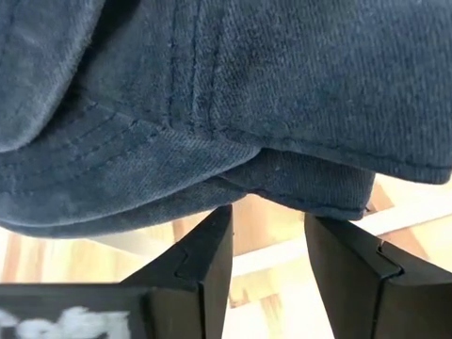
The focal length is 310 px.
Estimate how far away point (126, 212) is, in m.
0.11
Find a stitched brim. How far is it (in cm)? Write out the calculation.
Pixel: (106, 161)
Endpoints: (77, 97), (120, 212)
Span in the image = sqrt((120 - 77)^2 + (212 - 97)^2) = 123 px
Actual span: about 3.8 cm
Distance from the camera = focal length * actual span / span in the image = 310 * 3.8 / 123 = 9.6 cm
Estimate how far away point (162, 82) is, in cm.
7.7
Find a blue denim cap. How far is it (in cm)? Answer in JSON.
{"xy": [127, 100], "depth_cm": 8.4}
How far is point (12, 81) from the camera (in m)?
0.09
